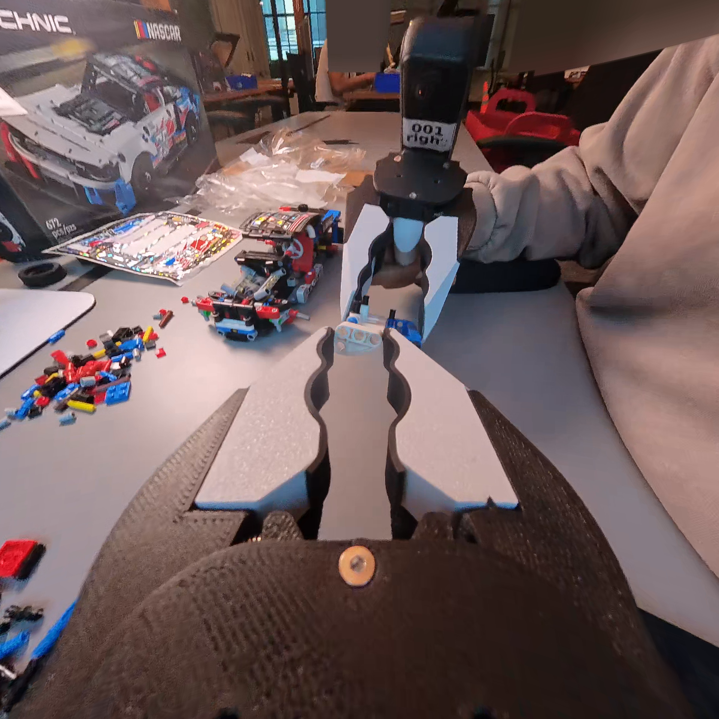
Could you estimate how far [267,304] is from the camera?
295 millimetres

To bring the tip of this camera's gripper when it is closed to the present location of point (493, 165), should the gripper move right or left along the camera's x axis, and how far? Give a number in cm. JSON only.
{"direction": "right", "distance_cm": 41.5}

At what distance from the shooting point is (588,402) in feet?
0.781

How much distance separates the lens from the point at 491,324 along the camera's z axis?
1.020 feet

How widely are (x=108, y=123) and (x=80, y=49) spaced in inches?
3.02

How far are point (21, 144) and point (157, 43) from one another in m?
0.289

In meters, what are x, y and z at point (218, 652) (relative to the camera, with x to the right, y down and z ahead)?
(-0.019, 0.040, 0.041)

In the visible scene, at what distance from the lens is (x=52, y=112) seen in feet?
1.283

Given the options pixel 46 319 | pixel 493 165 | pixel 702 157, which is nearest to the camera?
pixel 702 157

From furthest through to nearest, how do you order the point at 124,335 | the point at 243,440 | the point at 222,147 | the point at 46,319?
the point at 222,147 → the point at 46,319 → the point at 124,335 → the point at 243,440

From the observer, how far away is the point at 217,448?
7.5 cm

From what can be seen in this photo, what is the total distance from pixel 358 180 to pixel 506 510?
28.40 inches

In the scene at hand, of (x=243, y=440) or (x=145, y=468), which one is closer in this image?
(x=243, y=440)

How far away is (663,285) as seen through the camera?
20.9cm

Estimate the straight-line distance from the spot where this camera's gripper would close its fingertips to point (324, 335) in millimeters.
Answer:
34

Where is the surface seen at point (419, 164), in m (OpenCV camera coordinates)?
(0.049, -0.159, 0.247)

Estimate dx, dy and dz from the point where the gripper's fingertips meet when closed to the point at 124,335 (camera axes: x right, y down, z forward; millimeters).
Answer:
(-229, -9, 141)

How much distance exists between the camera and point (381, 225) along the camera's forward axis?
0.233 metres

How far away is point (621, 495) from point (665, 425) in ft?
0.167

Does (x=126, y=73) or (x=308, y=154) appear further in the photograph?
(x=308, y=154)

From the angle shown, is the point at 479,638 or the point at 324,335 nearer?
the point at 479,638

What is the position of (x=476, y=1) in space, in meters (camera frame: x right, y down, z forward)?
(1.453, -4.456, 3.756)

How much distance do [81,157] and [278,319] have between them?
426 millimetres

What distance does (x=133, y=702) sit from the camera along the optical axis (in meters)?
0.037

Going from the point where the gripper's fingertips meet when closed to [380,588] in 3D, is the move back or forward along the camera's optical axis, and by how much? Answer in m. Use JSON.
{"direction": "back", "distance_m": 0.105}

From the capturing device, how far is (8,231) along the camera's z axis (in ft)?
1.305

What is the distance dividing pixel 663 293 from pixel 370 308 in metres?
0.235
